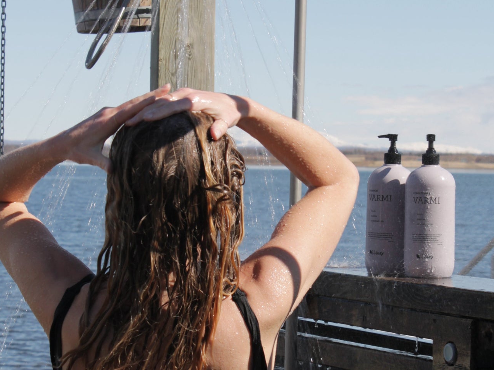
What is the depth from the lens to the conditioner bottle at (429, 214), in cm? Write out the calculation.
Opposite edges: (429, 134), (429, 277)
True size across the view ~ 25.8 cm
Size in pixels = 277 - 134 = 143 px
Focal length ~ 1630 px
Distance from the camera = focal length * true size / size in pixels = 1630 * 25.8 / 143 = 294.1 cm
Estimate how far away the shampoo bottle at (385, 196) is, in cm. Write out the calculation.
Opposite edges: (391, 134), (382, 275)
True size across the view ~ 26.0 cm
Size in pixels = sqrt((391 - 382)**2 + (275 - 134)**2) = 141 px
Distance from the camera = focal length * true size / size in pixels = 1630 * 26.0 / 141 = 300.6 cm
